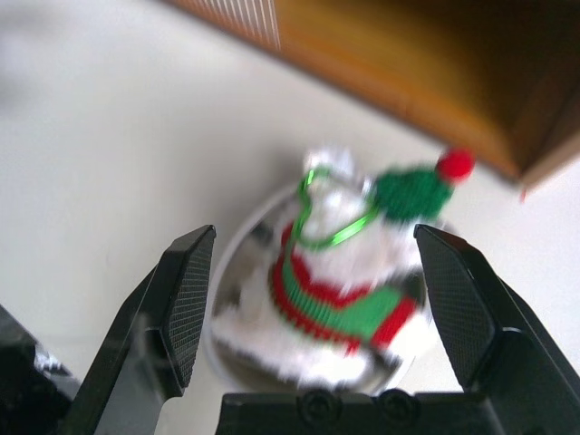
Prompt: Less than 41 centimeters from the camera: is that where the spot at <271, 361> is?
(1) No
(2) Yes
Response: (2)

Prompt: what is distance of the spot at <325, 120> to the camera
(1) 28.4 centimeters
(2) 60.4 centimeters
(3) 6.3 centimeters
(4) 13.4 centimeters
Response: (1)

Prompt: Report the depth value at the spot at <381, 238>.
(1) 153.4 centimeters
(2) 71.6 centimeters
(3) 15.6 centimeters
(4) 33.5 centimeters
Response: (3)

Prompt: how far away is the spot at <306, 118> from the camera in this shot
(1) 61.1 centimeters
(2) 28.5 centimeters
Response: (2)

Prompt: What's the camera's distance to the spot at <143, 375>?
(1) 7.0 centimeters
(2) 4.6 centimeters
Response: (1)

Prompt: Estimate depth: the spot at <158, 379>.
(1) 15.9 centimeters
(2) 10.9 centimeters
(3) 7.5 centimeters
(4) 23.2 centimeters
Response: (3)

Prompt: Estimate the distance between the camera and the spot at <206, 246>.
(1) 10.2 centimeters
(2) 20.3 centimeters
Response: (1)

